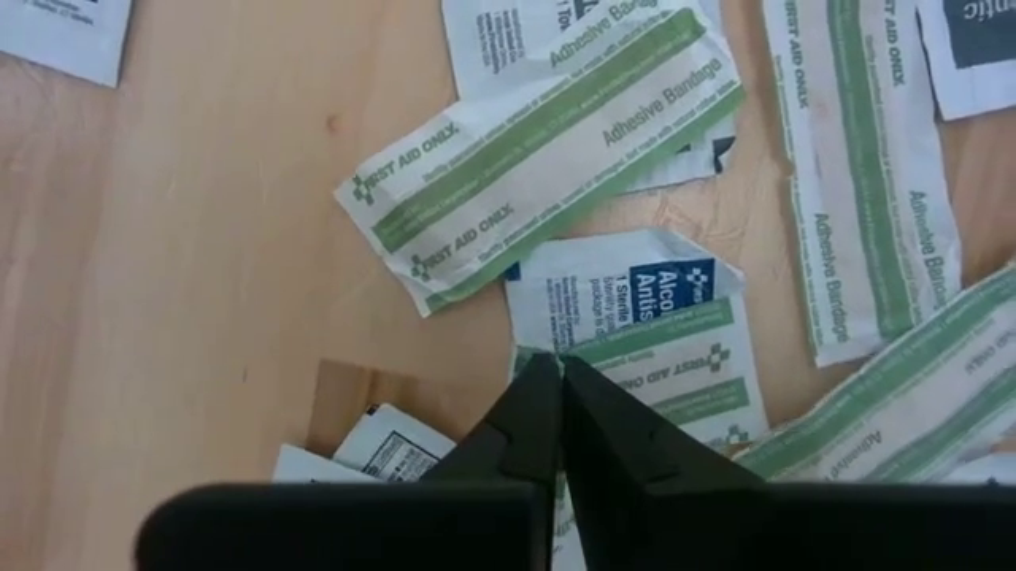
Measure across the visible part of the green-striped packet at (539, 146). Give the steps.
Physical size ≈ 8.6 cm
Edge pixels: (380, 254), (711, 30)
Size in pixels = √((711 - 380)² + (254 - 30)²) = 400 px
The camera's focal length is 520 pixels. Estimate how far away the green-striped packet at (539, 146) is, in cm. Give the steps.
Depth = focal length × physical size / size in pixels = 520 × 8.6 / 400 = 11.2 cm
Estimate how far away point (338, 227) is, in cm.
11.3
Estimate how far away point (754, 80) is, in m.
0.112
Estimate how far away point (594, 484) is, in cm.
7.7
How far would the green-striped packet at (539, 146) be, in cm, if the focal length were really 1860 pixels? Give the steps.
Depth = focal length × physical size / size in pixels = 1860 × 8.6 / 400 = 40.0 cm
